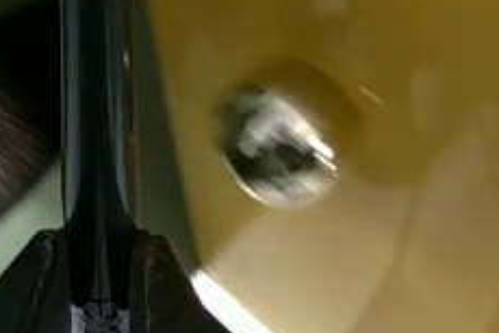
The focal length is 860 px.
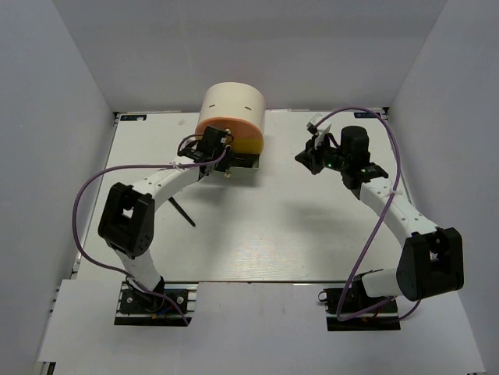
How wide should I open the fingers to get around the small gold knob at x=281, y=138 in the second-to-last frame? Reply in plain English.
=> About 2.2 cm, judging by the image.
